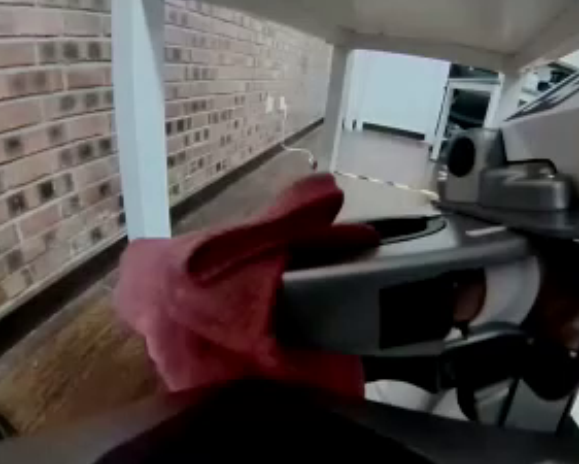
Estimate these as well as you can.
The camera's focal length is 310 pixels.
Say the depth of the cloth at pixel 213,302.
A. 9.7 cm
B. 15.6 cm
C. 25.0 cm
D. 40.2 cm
A
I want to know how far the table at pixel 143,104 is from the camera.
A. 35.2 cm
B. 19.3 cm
A
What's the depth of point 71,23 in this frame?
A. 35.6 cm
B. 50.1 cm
B
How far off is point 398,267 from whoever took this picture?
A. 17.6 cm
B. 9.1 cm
B
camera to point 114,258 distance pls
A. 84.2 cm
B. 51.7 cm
A
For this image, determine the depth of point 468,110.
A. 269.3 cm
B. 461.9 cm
A
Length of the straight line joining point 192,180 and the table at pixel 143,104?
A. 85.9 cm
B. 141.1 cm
A
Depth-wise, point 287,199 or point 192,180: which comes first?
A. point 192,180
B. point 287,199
B
